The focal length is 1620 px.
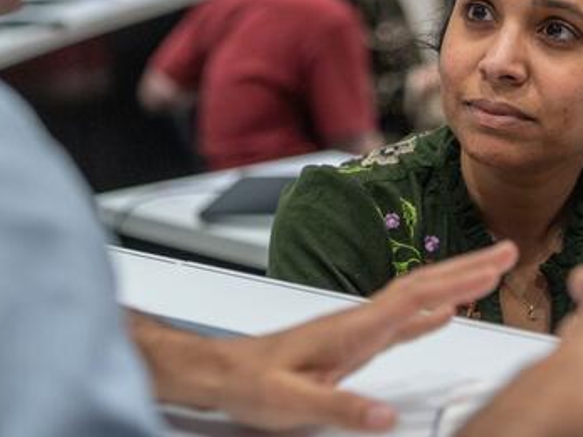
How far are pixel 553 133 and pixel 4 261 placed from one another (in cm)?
113

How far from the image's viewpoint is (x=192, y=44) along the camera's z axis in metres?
3.93

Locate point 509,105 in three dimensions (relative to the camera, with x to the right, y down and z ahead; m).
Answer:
(0.23, -0.12, 1.66)

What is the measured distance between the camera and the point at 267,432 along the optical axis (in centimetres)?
103

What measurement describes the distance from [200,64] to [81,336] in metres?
3.37

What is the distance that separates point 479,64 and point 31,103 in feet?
9.47

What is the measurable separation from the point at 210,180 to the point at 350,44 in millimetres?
771

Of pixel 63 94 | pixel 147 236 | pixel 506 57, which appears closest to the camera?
pixel 506 57

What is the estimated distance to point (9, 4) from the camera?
3.15 feet

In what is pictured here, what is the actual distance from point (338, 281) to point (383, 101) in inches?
95.6

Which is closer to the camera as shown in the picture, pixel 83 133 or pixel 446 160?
pixel 446 160

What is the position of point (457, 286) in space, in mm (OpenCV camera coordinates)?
(100, 41, 970)

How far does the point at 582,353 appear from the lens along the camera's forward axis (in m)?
0.78

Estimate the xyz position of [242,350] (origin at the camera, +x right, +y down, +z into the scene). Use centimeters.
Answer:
(-3, 8, 104)

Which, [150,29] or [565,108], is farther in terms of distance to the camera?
[150,29]

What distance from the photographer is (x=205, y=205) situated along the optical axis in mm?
2680

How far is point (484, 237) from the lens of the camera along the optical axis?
5.69 feet

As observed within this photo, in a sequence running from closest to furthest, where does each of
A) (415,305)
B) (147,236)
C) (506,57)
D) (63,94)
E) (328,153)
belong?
(415,305), (506,57), (147,236), (328,153), (63,94)

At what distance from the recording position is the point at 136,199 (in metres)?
2.85

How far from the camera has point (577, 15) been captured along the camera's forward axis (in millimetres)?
1667

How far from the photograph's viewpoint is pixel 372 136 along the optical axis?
3.69 meters

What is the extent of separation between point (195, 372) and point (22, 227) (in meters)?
0.43

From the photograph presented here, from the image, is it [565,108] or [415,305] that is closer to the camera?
[415,305]
